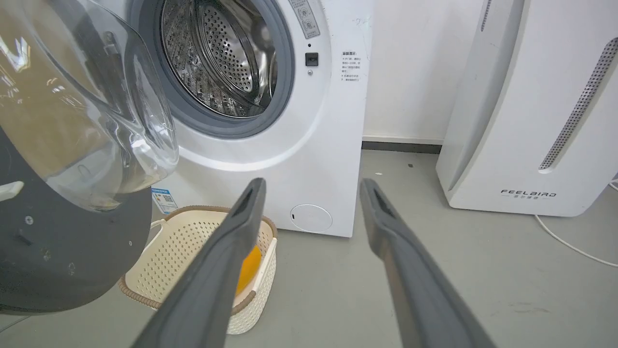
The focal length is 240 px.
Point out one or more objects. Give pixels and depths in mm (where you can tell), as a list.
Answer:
- door (57,241)
- machine (318,144): 489 mm

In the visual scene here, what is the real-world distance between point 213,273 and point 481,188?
80.1cm

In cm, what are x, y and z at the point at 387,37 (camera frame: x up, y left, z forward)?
(44.2, -26.4, 78.5)

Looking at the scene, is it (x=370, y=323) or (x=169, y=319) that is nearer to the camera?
(x=169, y=319)

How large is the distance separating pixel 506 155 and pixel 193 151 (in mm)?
785

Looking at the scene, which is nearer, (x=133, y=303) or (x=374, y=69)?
(x=133, y=303)

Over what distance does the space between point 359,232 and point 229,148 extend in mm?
432

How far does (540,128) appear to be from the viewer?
527 mm

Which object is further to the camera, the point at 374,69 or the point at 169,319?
the point at 374,69

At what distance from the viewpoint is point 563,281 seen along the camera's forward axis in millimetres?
539

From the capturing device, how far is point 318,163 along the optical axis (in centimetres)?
51.7

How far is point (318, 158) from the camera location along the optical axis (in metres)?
0.509

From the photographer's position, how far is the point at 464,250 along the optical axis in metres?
0.635

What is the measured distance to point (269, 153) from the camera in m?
0.547

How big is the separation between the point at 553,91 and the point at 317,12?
51.7 cm

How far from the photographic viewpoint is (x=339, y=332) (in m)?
0.494

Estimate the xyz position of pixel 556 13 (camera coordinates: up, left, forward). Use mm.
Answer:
(284, -450, 401)

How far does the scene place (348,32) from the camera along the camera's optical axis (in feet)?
1.178
